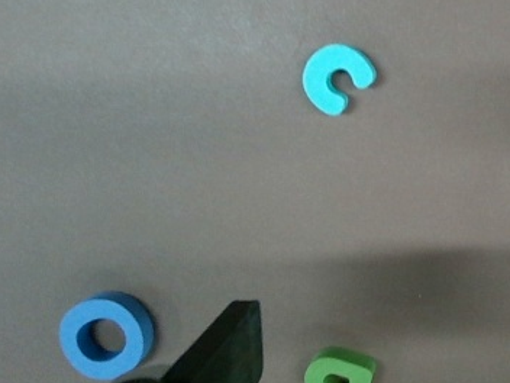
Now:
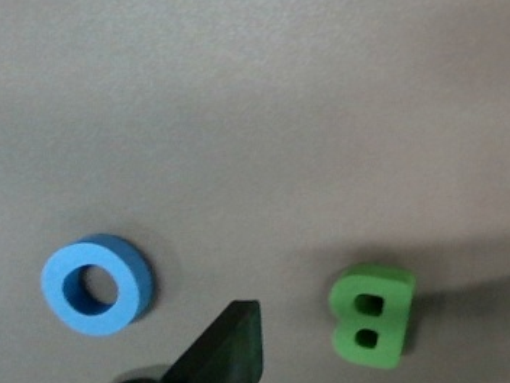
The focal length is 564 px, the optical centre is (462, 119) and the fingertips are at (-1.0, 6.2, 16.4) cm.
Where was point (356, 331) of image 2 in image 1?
out of view
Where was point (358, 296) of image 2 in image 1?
[328, 376]
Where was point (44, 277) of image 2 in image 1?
[61, 328]
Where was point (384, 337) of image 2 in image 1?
out of view
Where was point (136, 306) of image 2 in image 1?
[139, 355]
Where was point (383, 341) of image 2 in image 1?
out of view
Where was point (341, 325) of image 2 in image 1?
out of view
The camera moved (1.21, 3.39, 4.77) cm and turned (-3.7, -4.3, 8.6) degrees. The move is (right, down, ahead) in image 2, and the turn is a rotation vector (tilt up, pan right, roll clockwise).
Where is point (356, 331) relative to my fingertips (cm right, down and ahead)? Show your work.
In image 1: out of view, so can't triangulate
Depth by eye ≈ 17.7 cm
Right of the camera = (x − centre x) × depth / focal length = (356 − 462) × 17.7 / 564 = -3.3 cm
Down from the camera = (y − centre y) × depth / focal length = (331 − 119) × 17.7 / 564 = 6.7 cm
Offset = (right, down, depth) − fingertips = (-3.3, 6.7, 17.7) − (-1.0, 6.2, 16.4) = (-2.3, 0.5, 1.3) cm
Between the fingers? maybe
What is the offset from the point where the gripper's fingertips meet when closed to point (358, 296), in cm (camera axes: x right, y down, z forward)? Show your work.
In image 1: (328, 376)
Lens distortion: small
With the camera's turn undone = (328, 376) rotated by (3.7, 4.3, -8.6) degrees = (410, 344)
Parallax in x = 410 − 358 = 52 px
Pixels from centre = 410 − 462 = -52 px
Depth = (focal length × move right − pixels from centre × move ahead) / parallax = (564 × 1.21 − (-52) × 4.77) / 52 = (682.44 − (-248.04)) / 52 = 930.48 / 52 = 17.9 cm
Right of the camera = (x − centre x) × depth / focal length = (358 − 462) × 17.9 / 564 = -3.3 cm
Down from the camera = (y − centre y) × depth / focal length = (296 − 119) × 17.9 / 564 = 5.6 cm
Offset = (right, down, depth) − fingertips = (-3.3, 5.6, 17.9) − (-1.0, 6.2, 16.4) = (-2.3, -0.6, 1.5) cm
Between the fingers? no
